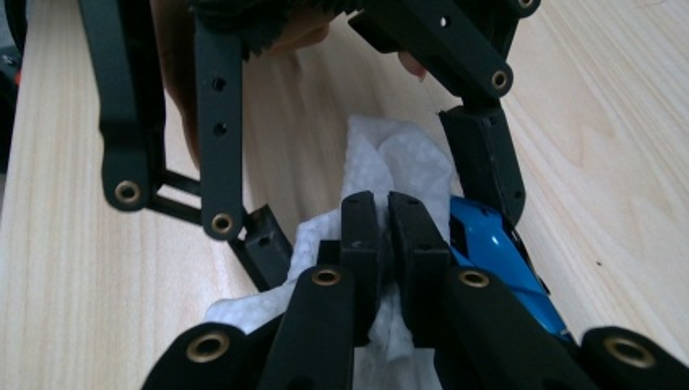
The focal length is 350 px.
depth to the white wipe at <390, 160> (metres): 0.098
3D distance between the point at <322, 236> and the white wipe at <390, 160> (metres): 0.029
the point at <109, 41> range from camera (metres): 0.070
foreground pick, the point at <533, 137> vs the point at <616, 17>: point at <533, 137>
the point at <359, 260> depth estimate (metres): 0.064
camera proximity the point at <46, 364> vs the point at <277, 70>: point at <46, 364>
